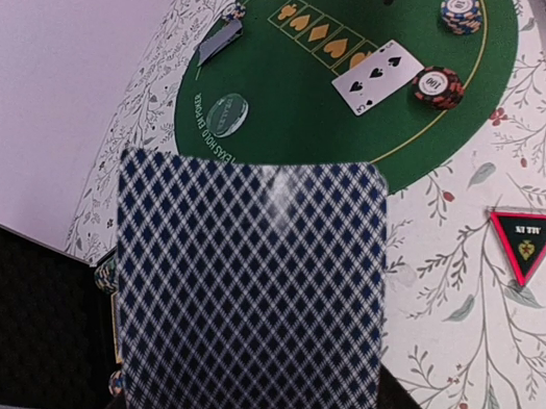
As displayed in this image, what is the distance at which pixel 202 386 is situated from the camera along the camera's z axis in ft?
0.210

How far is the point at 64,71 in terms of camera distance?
0.548 m

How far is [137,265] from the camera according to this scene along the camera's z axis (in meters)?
0.065

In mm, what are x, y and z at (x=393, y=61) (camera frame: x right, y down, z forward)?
(124, -145, 330)

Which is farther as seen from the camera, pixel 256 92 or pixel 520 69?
pixel 256 92

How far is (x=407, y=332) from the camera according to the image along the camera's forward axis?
0.791ft

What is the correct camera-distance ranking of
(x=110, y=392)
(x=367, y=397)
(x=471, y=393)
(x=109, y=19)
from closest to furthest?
(x=367, y=397), (x=471, y=393), (x=110, y=392), (x=109, y=19)

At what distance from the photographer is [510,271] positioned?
0.215 metres

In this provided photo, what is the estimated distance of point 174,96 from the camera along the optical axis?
1.771 feet

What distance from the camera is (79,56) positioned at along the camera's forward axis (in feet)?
1.873

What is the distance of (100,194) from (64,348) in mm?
298

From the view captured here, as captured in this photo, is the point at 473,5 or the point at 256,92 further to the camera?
the point at 256,92

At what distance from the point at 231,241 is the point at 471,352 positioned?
0.226 m

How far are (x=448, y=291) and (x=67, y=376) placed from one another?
37.9 cm

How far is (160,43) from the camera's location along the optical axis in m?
0.663

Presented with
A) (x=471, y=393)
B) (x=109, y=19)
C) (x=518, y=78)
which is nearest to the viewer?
(x=471, y=393)

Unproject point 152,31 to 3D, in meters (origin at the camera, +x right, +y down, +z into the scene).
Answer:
(-0.272, -0.391, 0.708)

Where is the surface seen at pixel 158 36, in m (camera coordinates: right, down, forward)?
(-0.247, -0.363, 0.685)

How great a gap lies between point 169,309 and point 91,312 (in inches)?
15.51

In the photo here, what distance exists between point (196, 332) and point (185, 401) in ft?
0.049

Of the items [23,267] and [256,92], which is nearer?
[23,267]

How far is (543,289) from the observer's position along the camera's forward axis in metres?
0.196

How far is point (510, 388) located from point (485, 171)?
0.544 feet
